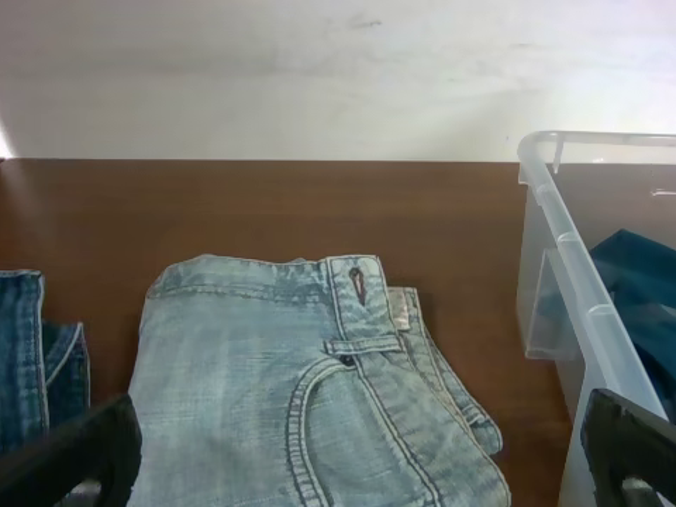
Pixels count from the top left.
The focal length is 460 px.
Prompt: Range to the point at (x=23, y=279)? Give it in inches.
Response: The depth is 13.2 in.

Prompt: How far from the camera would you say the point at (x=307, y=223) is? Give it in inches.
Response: It's 19.6 in away.

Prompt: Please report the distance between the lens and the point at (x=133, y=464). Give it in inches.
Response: Depth: 3.8 in.

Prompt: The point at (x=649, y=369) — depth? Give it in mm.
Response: It's roughly 221 mm from the lens.

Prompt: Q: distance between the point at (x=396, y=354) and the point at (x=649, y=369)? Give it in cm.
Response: Best guess: 14.1 cm.

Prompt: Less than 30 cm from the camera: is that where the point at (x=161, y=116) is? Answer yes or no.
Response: No

